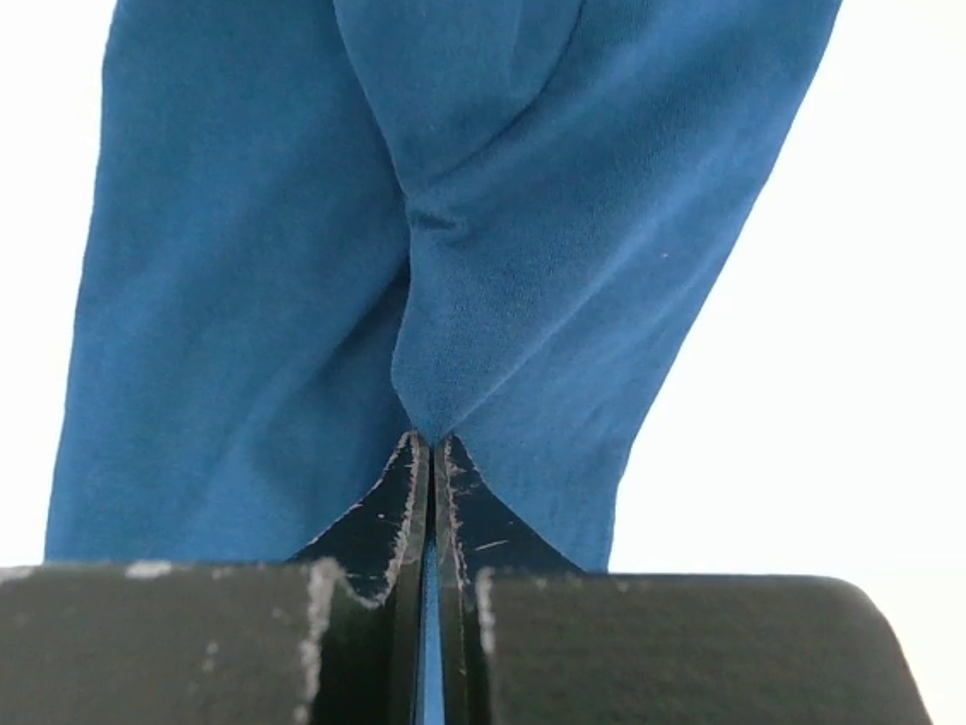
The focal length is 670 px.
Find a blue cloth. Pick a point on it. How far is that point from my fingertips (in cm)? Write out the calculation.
Where the fingertips would meet: at (423, 440), depth ≈ 14.9 cm
Blue cloth: at (433, 194), depth ≈ 15.9 cm
Ahead = object depth − fingertip depth = 15.9 − 14.9 = 1.0 cm
Right of the fingertips ≈ 0.2 cm
Down from the fingertips ≈ -5.8 cm
Distance = √(ahead² + right² + down²) = √(1.0² + 0.2² + (-5.8)²) = 5.9 cm
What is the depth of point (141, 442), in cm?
18.5
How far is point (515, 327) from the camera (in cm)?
16.0
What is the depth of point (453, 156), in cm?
15.8
